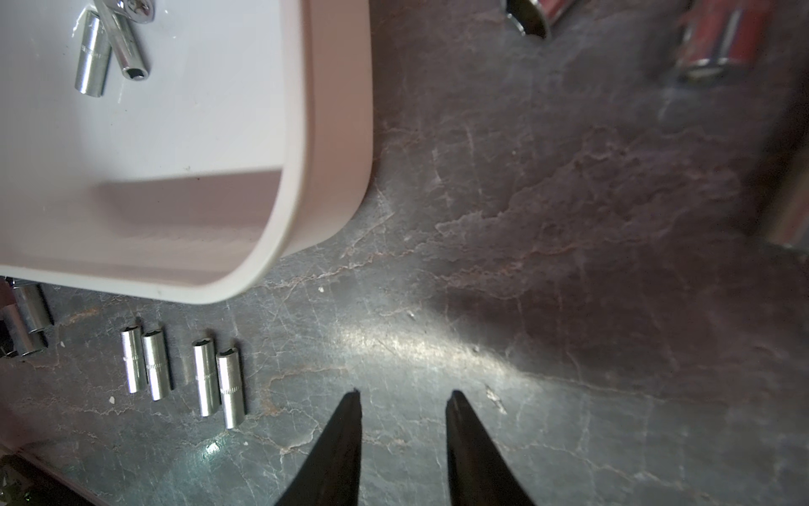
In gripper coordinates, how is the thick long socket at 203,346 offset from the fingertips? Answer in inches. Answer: Go 5.0 in to the left, 1.8 in down and 2.9 in forward.
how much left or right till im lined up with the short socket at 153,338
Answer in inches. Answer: That's 6.9 in to the left.
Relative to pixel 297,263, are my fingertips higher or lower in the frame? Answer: In the frame, the fingertips appear lower than pixel 297,263.
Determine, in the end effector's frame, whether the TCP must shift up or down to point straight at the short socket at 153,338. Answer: To aim directly at the short socket at 153,338, the end effector must shift, in its own frame, down.
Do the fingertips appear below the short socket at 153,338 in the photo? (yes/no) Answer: Yes.
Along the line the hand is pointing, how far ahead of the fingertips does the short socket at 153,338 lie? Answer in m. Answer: 0.090 m.
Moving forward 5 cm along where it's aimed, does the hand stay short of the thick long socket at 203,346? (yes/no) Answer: yes
